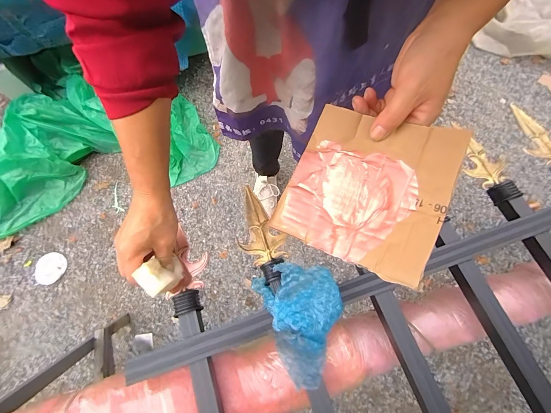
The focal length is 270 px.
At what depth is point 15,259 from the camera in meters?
1.018

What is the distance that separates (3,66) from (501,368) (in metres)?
2.137

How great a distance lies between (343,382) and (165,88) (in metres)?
0.448

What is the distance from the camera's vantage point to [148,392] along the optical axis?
371mm

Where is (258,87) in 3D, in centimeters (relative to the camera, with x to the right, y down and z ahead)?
(-3.1, -21.9, 49.9)

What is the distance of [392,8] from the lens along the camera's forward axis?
0.330 m

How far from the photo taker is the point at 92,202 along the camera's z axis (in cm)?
108.8

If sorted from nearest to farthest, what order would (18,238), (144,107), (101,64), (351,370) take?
(101,64), (144,107), (351,370), (18,238)

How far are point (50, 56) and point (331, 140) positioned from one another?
1.538 meters

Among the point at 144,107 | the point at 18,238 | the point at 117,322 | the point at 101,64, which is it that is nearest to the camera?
the point at 101,64

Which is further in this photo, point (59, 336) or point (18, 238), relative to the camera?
point (18, 238)

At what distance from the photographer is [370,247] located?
0.267 m

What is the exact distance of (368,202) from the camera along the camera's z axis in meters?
0.282

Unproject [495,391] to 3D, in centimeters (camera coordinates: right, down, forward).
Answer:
(74.6, 62.6, 91.7)

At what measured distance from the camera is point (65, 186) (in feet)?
3.672

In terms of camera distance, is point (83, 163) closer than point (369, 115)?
No

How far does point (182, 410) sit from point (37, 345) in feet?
3.089

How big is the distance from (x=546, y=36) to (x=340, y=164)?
156.9 cm

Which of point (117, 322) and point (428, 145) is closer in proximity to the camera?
point (428, 145)

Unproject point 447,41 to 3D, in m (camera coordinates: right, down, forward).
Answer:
(0.153, -0.147, 0.241)

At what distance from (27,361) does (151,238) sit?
102.6 cm

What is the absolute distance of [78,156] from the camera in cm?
109.3

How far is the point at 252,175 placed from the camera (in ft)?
3.653
